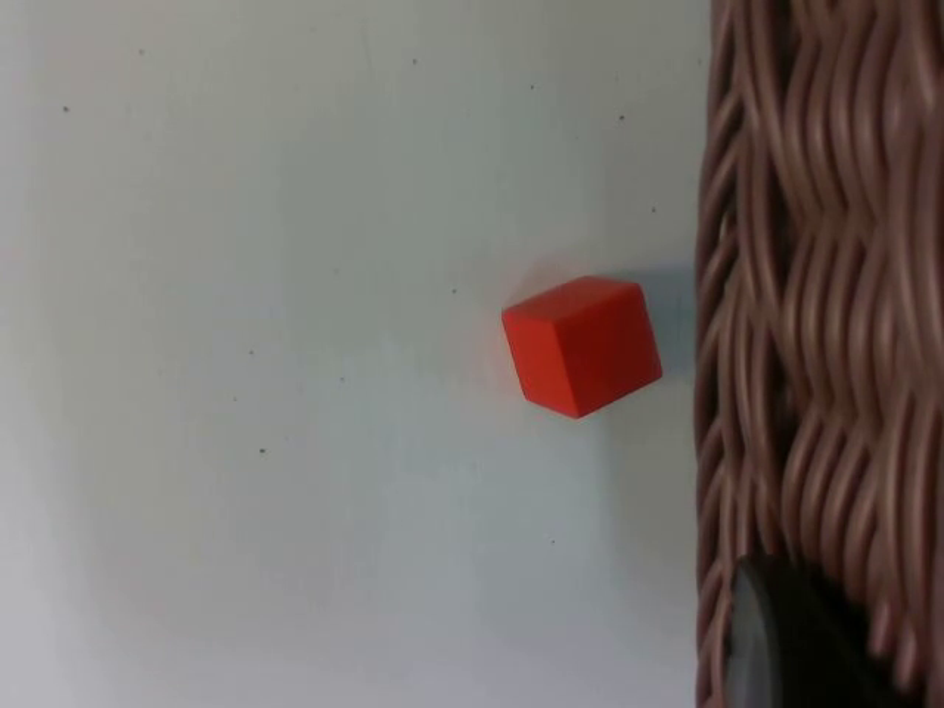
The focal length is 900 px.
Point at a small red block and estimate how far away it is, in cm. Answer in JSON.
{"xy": [578, 347], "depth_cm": 23.6}
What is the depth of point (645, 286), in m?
0.277
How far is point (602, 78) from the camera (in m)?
0.260
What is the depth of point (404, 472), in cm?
25.1
